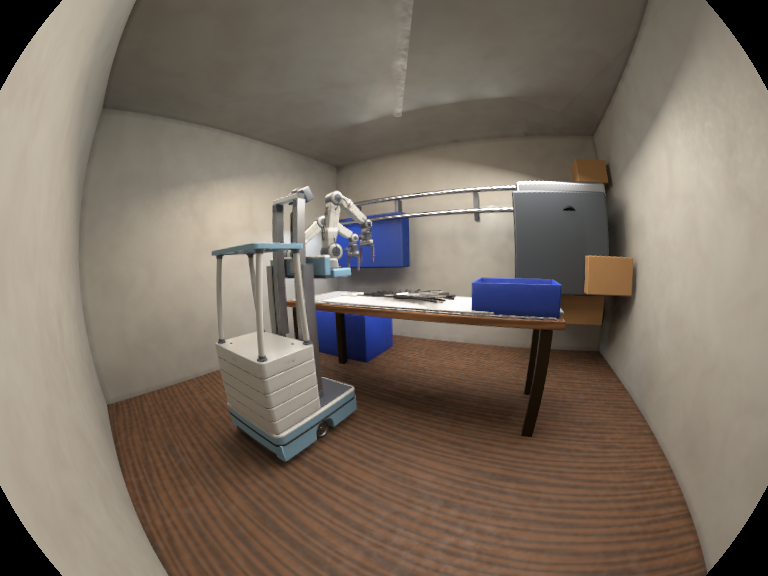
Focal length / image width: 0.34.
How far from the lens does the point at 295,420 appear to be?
118.5 centimetres

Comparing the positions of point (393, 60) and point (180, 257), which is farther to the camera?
point (180, 257)

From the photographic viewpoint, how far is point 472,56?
1.268 meters

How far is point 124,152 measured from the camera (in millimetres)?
1203

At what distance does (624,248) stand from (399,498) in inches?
104.57

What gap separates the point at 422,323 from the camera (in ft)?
11.079

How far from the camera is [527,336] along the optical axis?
272.1cm

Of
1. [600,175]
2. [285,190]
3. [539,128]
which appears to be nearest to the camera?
[600,175]

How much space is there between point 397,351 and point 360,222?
1745 millimetres

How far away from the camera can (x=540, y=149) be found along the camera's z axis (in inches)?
93.23

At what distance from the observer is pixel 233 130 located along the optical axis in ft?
6.963

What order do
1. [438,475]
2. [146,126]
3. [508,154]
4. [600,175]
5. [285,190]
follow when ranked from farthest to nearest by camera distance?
1. [285,190]
2. [508,154]
3. [600,175]
4. [146,126]
5. [438,475]

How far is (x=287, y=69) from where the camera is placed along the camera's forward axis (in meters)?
1.373

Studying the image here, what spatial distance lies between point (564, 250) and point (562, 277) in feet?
0.762

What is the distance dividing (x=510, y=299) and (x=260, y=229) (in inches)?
103.59

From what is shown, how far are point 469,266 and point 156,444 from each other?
134.54 inches

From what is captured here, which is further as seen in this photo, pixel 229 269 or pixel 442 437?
pixel 229 269

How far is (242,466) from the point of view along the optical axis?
102.6 centimetres

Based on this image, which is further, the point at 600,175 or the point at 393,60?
the point at 600,175

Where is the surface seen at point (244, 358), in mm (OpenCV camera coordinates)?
(-666, 336, 1089)

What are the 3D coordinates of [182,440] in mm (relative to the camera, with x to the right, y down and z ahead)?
(-1280, 969, 1097)

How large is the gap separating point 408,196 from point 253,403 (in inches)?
100.83

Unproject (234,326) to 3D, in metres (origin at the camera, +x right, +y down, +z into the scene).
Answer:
(-1.595, 0.411, 2.443)
